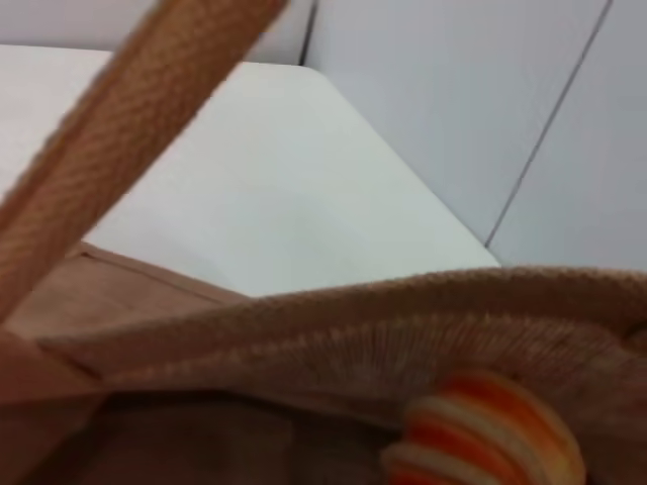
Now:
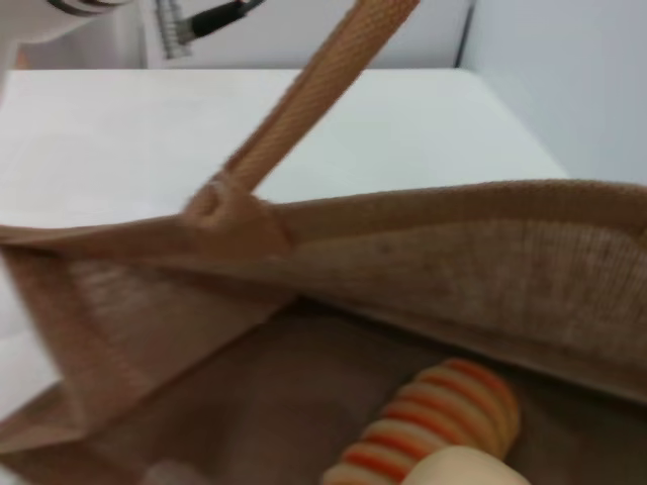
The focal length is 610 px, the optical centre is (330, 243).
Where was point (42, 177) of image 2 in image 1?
out of view
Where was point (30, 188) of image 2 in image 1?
out of view
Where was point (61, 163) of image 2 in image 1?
out of view
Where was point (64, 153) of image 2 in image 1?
out of view
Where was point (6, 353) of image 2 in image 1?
out of view
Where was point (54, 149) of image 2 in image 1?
out of view
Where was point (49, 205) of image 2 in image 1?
out of view
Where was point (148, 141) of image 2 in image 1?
out of view
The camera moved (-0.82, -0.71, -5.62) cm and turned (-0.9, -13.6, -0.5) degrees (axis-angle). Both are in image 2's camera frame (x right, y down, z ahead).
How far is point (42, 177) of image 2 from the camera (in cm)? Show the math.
Match in image 1: out of view, so can't triangulate
Estimated depth ≈ 51.0 cm
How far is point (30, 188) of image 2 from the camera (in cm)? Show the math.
Match in image 1: out of view, so can't triangulate
Estimated depth ≈ 49.7 cm
